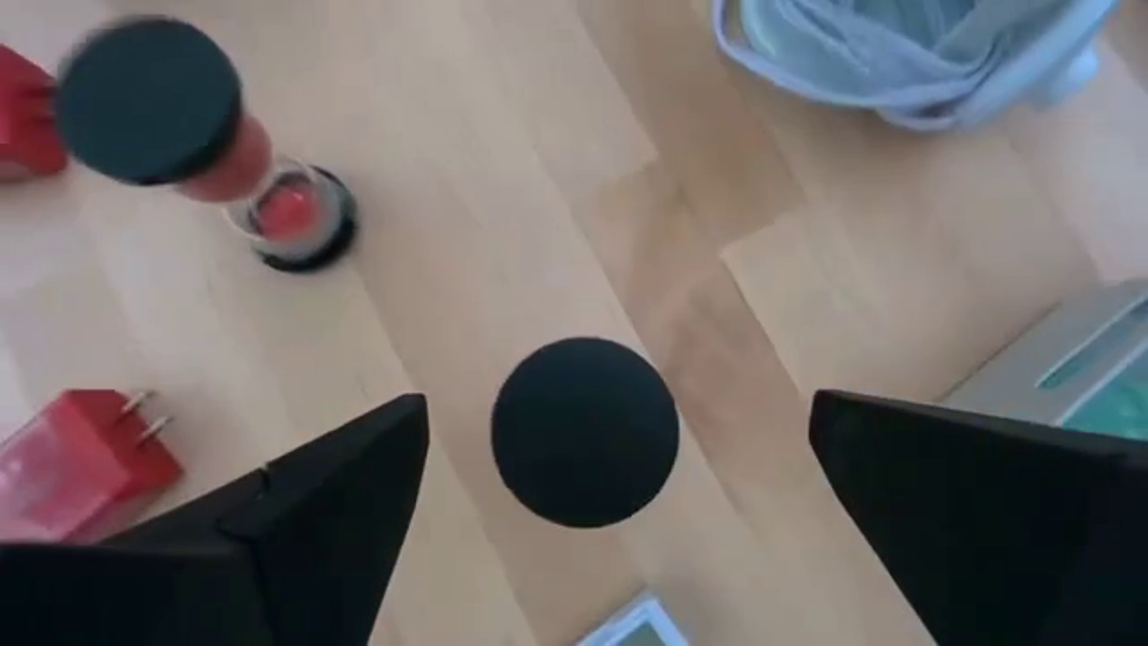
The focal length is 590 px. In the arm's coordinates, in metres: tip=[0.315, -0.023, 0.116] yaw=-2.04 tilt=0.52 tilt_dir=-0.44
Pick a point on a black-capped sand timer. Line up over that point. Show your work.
Black-capped sand timer: pixel (587, 431)
Going straight down, the gripper lands at: (617, 419)
Error right in the image ≈ -0.008 m
Error up in the image ≈ -0.003 m
Image right, in the arm's axes = (cos(yaw), sin(yaw)) = (cos(-2.04), sin(-2.04)) = (-0.452, -0.892)
Image up, in the arm's axes = (-sin(yaw), cos(yaw)) = (0.892, -0.452)
Move = error right × image right + error up × image up = -0.008 × (-0.452, -0.892) + (-0.003) × (0.892, -0.452) = (0.001, 0.008) m
Target = tip + move = (0.315, -0.023) + (0.001, 0.008) = (0.316, -0.015) m
Distance to move = √(0.001² + 0.008²) = 0.008 m
Already lined up (within 0.02 m)? 0.008 < 0.02, so yes
